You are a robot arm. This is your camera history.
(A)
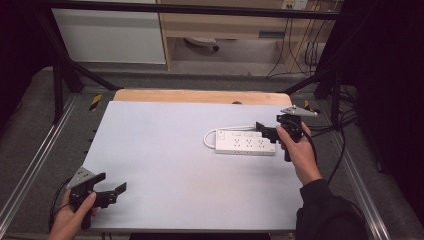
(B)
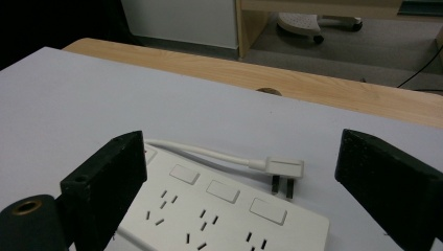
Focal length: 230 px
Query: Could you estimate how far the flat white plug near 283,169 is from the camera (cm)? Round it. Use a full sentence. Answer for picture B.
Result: In camera coordinates, the flat white plug near 283,169 has a depth of 21 cm.
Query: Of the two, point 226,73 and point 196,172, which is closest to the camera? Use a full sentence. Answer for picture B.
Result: When point 226,73 and point 196,172 are compared by distance to the camera, the closer is point 196,172.
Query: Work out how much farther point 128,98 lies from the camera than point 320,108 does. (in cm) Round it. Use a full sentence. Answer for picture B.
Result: With point 320,108 set to zero depth, point 128,98 sits at 6 cm.
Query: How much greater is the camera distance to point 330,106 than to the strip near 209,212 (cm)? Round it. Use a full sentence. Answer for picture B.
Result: Depth-wise, point 330,106 exceeds the strip near 209,212 by 14 cm.
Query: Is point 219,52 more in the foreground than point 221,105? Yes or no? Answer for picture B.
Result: No
